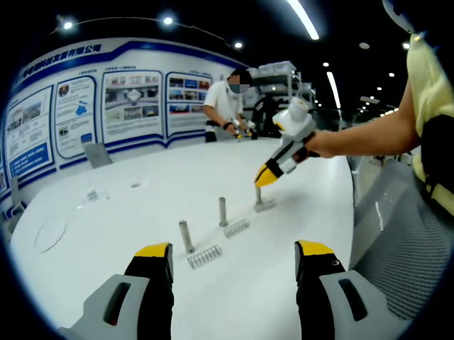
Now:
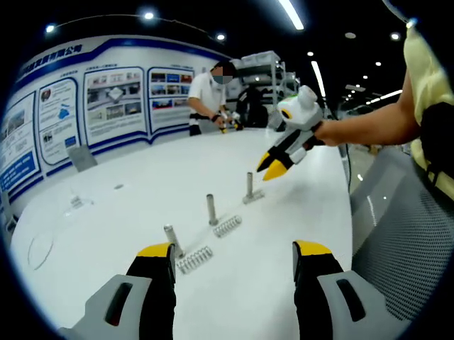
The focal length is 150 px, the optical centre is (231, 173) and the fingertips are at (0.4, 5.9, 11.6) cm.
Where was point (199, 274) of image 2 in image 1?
[206, 271]
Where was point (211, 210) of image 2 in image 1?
[222, 212]
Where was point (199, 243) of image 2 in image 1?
[209, 241]
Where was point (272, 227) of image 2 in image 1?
[278, 231]
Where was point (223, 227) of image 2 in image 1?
[232, 229]
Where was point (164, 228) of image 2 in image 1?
[180, 223]
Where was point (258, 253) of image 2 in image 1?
[263, 254]
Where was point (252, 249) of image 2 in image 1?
[258, 250]
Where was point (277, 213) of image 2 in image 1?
[285, 219]
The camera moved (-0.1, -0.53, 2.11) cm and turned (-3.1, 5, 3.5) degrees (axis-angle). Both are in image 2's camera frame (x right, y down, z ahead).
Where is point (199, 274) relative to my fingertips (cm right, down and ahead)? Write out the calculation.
Same point in image 1: (206, 271)
Lens distortion: too large to triangulate
Estimated depth ≈ 15.7 cm
Right of the camera ≈ -4.1 cm
Down from the camera ≈ 12.9 cm
Offset = (right, down, depth) − fingertips = (-4.1, 12.9, 15.7) − (0.4, 5.9, 11.6) = (-4.5, 7.0, 4.1) cm
Between the fingers? no
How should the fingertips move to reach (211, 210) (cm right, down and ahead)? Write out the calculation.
Same point in image 1: (222, 212)
Lens distortion: small
With the camera's turn undone = (222, 212) rotated by (3.1, -5, -3.5) degrees = (211, 205)
Shift in y = 205 − 210 = -5 px, too small to triangulate
Estimated depth ≈ 23.8 cm
Right of the camera = (x − centre x) × depth ÷ focal length = (211 − 231) × 23.8 ÷ 150 = -3.2 cm
Down from the camera = (y − centre y) × depth ÷ focal length = (210 − 173) × 23.8 ÷ 150 = 5.9 cm
Offset = (right, down, depth) − fingertips = (-3.2, 5.9, 23.8) − (0.4, 5.9, 11.6) = (-3.6, 0.0, 12.2) cm
Between the fingers? no
